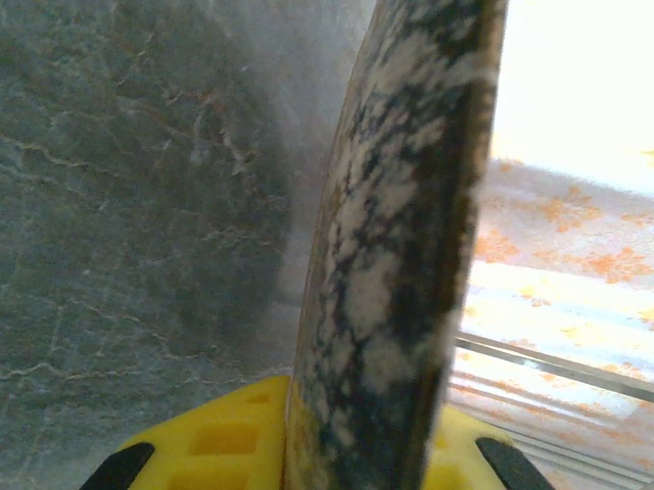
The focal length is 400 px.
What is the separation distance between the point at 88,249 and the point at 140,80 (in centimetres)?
5.4

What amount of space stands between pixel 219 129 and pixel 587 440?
87.7cm

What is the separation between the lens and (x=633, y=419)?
620mm

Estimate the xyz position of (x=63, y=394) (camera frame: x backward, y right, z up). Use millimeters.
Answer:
(-117, -76, -44)

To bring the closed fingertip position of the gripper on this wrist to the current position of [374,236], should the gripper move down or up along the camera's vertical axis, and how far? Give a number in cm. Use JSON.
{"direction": "up", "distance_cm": 3.6}

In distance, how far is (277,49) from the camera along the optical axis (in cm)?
18.4

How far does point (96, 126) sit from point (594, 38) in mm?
317

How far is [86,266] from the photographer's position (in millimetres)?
117

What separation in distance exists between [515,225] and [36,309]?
16.69 inches

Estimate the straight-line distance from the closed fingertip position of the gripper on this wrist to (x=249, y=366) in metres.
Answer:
0.125

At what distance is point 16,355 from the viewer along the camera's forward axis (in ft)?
0.339

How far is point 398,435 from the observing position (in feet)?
0.164

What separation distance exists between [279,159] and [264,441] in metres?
0.156

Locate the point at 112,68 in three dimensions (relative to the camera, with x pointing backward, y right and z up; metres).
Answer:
(-0.114, -0.060, 0.051)

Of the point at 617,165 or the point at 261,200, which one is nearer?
the point at 261,200

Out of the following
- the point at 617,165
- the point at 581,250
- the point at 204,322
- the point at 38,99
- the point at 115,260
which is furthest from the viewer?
the point at 581,250

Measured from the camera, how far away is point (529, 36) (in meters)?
0.286

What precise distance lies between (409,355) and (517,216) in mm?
412

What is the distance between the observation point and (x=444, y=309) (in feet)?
0.159

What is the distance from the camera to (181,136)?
5.56 inches

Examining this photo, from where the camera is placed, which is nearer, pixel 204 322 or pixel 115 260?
pixel 115 260

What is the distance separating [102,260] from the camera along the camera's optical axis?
0.398 feet

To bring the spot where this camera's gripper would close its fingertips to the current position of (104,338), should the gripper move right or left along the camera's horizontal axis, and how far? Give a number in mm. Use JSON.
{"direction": "left", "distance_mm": 70}

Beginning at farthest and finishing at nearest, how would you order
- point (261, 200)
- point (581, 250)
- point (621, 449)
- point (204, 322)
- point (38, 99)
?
point (621, 449), point (581, 250), point (261, 200), point (204, 322), point (38, 99)

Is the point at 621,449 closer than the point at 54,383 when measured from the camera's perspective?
No

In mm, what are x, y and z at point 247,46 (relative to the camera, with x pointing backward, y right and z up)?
(-165, -31, 82)

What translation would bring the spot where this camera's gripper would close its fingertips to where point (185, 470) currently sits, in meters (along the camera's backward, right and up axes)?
(0.034, -0.022, 0.001)
